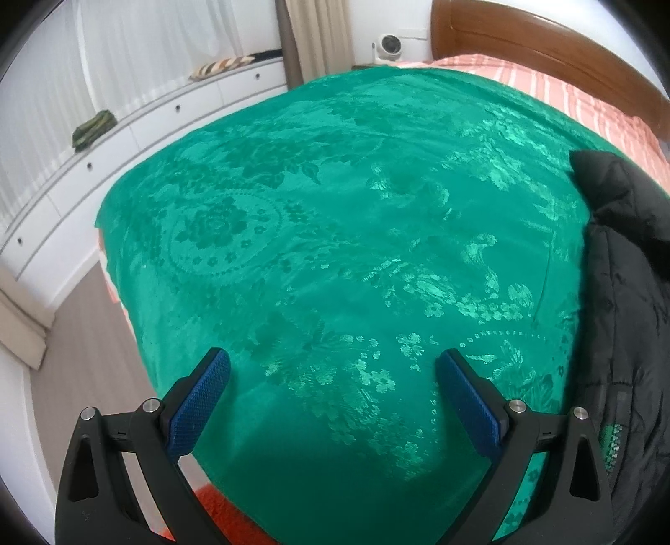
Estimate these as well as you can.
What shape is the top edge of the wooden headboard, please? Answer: The top edge of the headboard is gently curved.
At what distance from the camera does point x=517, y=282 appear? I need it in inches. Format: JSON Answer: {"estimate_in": 6.5}
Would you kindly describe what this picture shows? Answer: A two-fingered gripper with blue pads is held over a bed with a shiny green floral cover, with a black jacket on the right and white drawers beneath curtained windows on the left.
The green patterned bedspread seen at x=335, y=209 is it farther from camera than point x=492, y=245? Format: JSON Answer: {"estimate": true}
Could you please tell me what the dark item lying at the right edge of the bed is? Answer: A black puffy jacket
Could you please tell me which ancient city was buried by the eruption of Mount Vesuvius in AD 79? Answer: The Roman city of Pompeii was buried by that eruption, along with nearby towns such as Herculaneum.
